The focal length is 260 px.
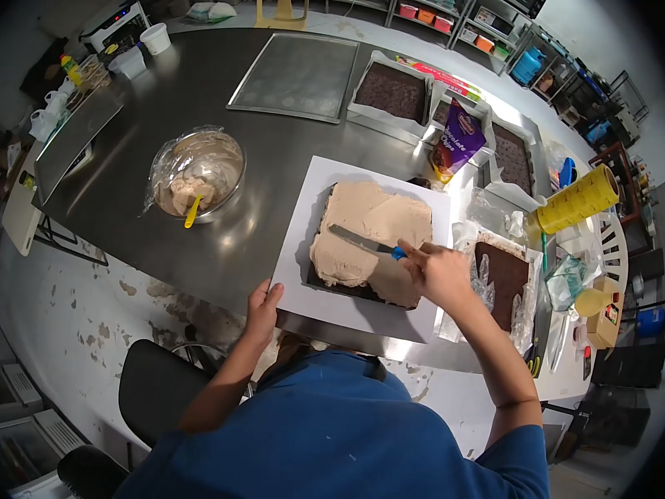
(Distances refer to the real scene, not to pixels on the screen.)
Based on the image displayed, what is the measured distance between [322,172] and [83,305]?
184.0 centimetres

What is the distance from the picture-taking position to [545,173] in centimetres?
68.9

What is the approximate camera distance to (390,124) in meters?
0.581

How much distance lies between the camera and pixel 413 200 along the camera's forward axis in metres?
0.447

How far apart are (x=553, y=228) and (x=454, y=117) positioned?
0.495 m

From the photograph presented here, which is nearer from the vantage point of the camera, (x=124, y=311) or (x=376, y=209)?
(x=376, y=209)

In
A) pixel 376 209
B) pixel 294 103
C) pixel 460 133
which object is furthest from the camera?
pixel 294 103

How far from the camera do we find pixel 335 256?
40.3 cm

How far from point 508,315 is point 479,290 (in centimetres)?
14.5

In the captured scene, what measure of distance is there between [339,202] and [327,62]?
0.595 metres

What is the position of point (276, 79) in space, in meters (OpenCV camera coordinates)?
(-0.165, -0.528, 0.652)

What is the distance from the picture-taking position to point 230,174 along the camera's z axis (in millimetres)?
559

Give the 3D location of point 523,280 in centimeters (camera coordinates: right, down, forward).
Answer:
(52.5, 8.2, 55.0)

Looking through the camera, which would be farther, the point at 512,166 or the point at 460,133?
the point at 512,166

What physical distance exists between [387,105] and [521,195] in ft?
1.524

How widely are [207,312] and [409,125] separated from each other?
3.989ft

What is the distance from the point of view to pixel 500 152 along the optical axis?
655 millimetres

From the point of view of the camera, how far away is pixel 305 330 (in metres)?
0.601

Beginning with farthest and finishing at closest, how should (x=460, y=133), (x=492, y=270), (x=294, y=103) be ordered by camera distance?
(x=294, y=103), (x=492, y=270), (x=460, y=133)

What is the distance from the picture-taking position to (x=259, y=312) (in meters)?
0.381

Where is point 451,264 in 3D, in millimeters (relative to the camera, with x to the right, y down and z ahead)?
(162, 21, 320)

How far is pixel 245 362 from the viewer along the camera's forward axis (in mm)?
348

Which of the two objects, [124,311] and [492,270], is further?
[124,311]
